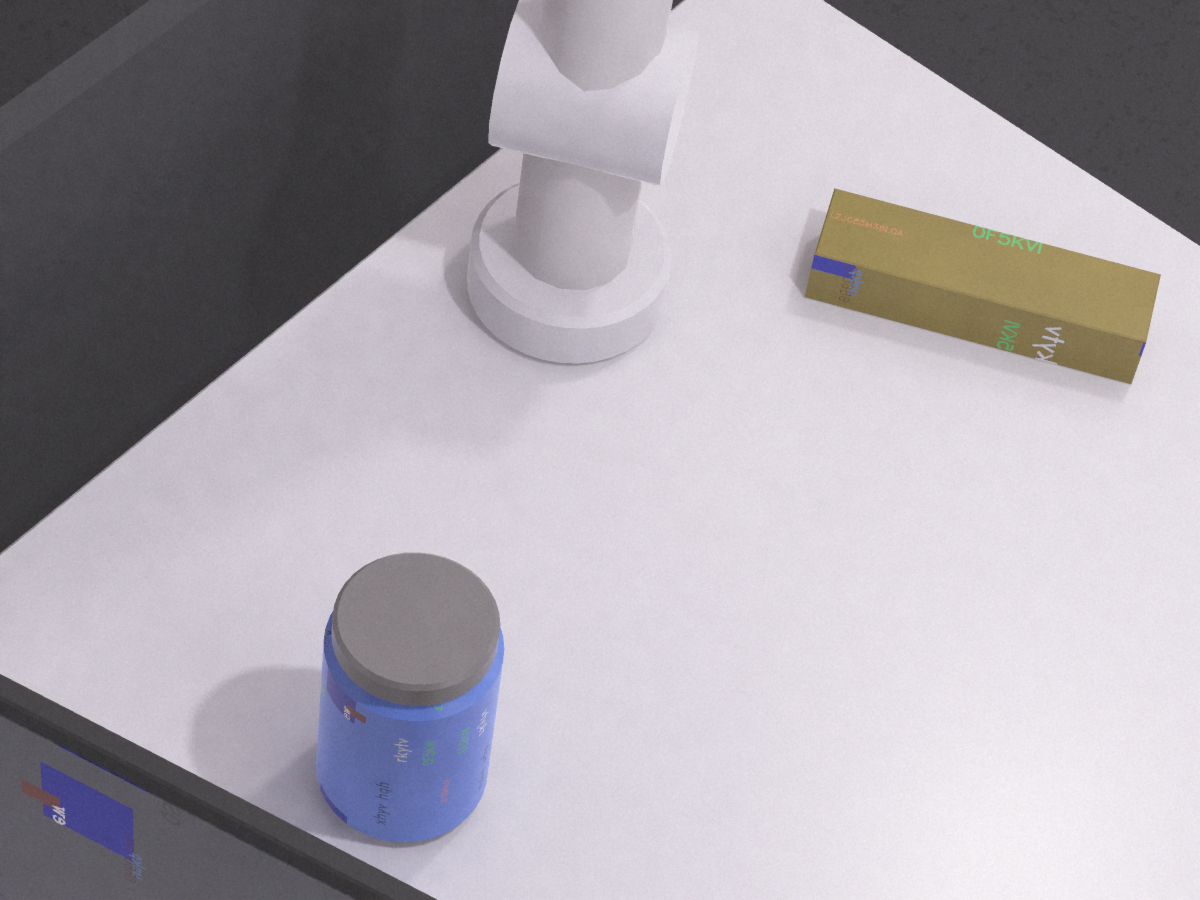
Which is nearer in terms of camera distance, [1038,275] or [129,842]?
[129,842]

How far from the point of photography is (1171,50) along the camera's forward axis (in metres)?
2.943

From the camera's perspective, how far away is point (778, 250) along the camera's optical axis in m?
1.742

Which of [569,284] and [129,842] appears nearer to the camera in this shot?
[129,842]

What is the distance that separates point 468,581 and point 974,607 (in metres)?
0.288

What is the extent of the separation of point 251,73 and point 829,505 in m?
0.364

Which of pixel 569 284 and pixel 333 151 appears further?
pixel 333 151

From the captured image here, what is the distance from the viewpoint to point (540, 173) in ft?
5.298

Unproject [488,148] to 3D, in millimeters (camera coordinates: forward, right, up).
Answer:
(1997, -65, 175)

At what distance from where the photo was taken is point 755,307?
171.7cm

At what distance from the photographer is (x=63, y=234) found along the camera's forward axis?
166.4 centimetres

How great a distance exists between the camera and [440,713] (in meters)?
1.429

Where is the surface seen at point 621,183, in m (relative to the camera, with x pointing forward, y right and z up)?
(1.613, 0.010, 0.125)

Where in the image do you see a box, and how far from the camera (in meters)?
[983, 286], 1.694 meters

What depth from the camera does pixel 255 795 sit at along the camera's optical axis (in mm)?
1519

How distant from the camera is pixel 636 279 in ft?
5.495

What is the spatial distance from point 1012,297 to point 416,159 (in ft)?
1.302

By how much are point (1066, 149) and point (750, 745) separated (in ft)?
4.572
